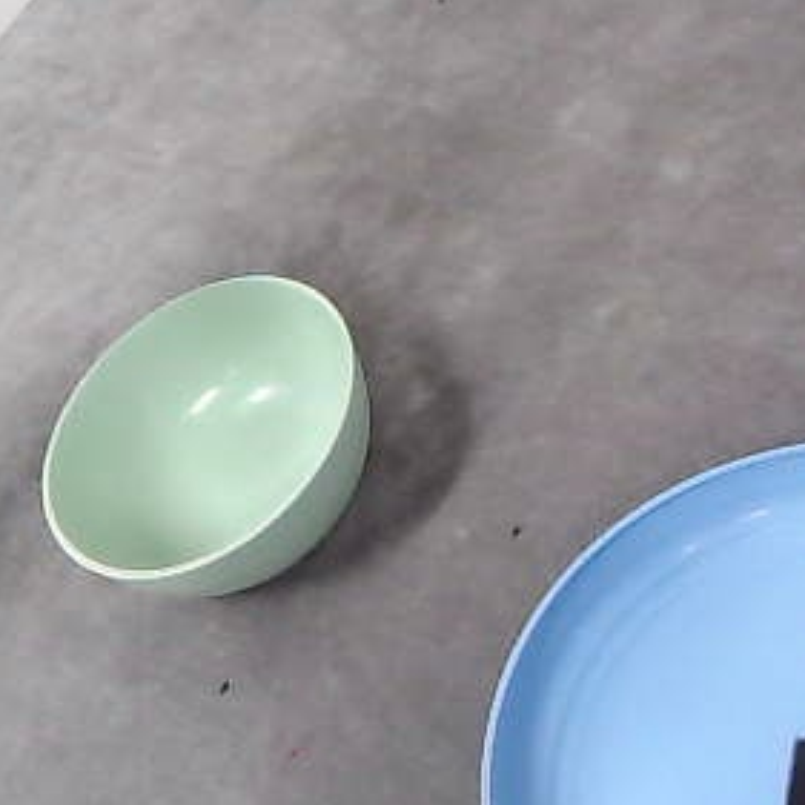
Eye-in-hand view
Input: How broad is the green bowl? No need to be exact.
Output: Roughly 137 mm
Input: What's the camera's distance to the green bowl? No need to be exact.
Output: Roughly 556 mm
